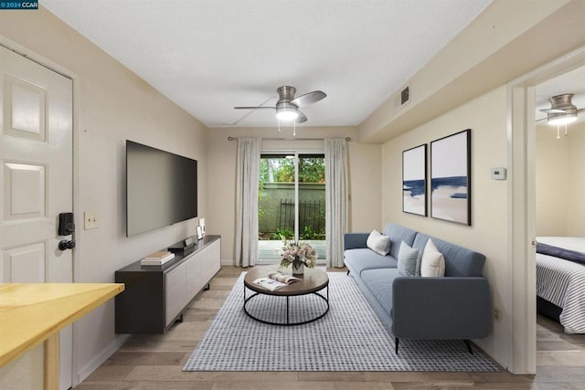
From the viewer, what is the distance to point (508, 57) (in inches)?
66.1

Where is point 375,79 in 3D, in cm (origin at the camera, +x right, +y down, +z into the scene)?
(86, -120, 274)

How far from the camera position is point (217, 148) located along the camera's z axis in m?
4.79

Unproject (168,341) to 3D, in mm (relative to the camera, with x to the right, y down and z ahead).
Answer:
(-1137, 1342, 2422)

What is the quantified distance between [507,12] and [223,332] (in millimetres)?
3212

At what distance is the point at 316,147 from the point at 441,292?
128 inches

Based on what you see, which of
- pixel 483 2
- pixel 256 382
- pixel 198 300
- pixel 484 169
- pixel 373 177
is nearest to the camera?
pixel 483 2

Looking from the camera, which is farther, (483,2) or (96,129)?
(96,129)

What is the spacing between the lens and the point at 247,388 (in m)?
1.85

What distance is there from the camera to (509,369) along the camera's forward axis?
202 centimetres

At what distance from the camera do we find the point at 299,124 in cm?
470

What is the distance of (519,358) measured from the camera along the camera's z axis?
1.98 m

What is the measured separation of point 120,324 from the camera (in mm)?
2268

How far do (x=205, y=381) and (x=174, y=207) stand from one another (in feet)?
6.40

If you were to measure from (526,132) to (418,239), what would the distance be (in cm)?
154

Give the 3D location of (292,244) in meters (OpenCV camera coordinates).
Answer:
(-0.01, 0.58, 3.09)

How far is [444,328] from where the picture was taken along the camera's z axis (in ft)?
6.79

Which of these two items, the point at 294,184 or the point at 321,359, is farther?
the point at 294,184

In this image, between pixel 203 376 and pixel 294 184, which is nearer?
pixel 203 376

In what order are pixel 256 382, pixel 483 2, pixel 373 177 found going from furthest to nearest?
1. pixel 373 177
2. pixel 256 382
3. pixel 483 2

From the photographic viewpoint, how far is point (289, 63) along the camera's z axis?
94.2 inches

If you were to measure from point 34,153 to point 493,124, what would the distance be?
3326mm

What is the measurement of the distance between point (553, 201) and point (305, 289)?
4.62m
